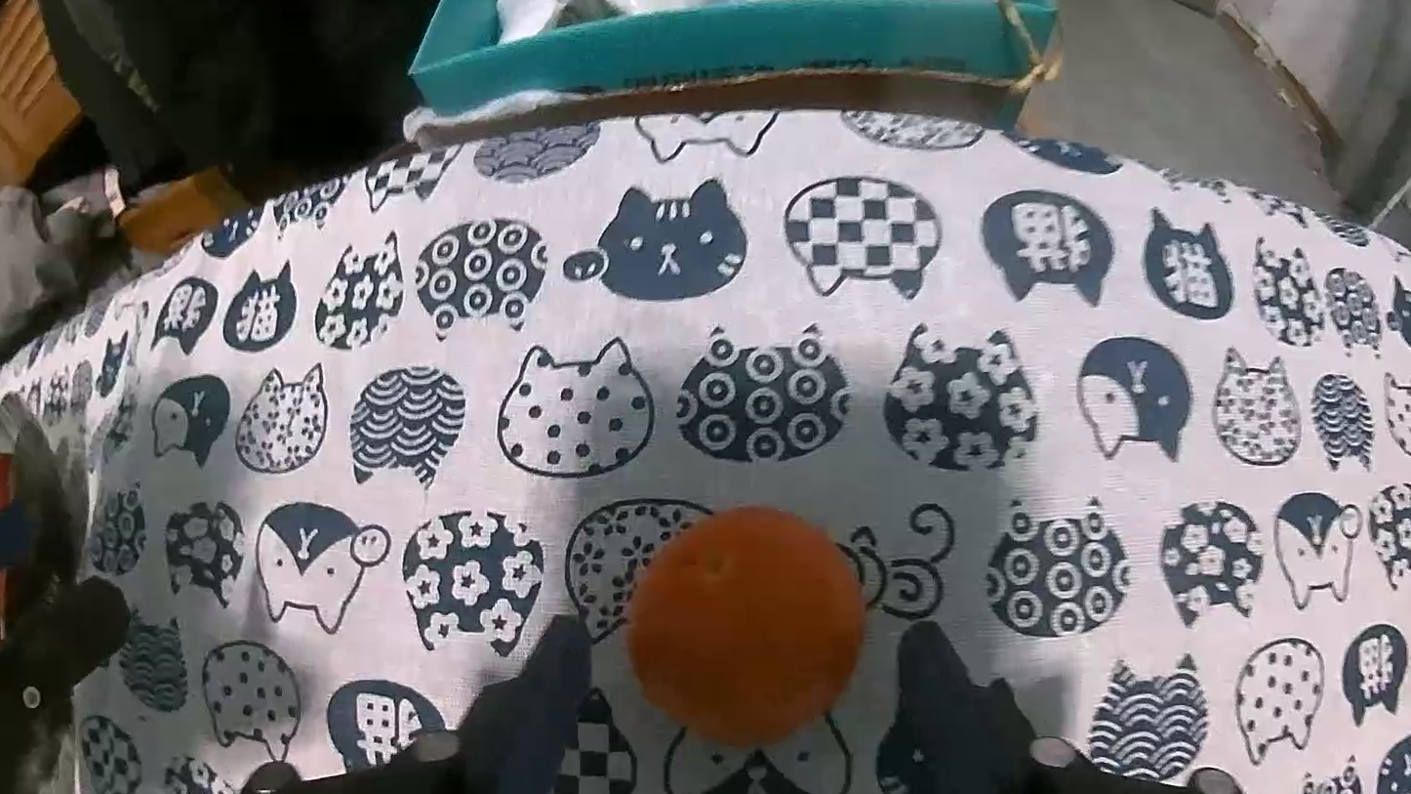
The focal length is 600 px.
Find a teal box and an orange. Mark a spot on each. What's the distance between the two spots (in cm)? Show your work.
Teal box: pixel (463, 66), depth ≈ 23.0 cm
Orange: pixel (745, 613), depth ≈ 10.1 cm
Difference across the image ≈ 27.2 cm
Depth difference = 23.0 - 10.1 = 12.9 cm
Distance = sqrt(difference across the image^2 + depth difference^2) = sqrt(27.2^2 + 12.9^2) = 30.1 cm
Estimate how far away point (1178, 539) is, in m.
0.131
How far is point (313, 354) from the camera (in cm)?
15.5
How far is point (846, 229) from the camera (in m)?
0.146
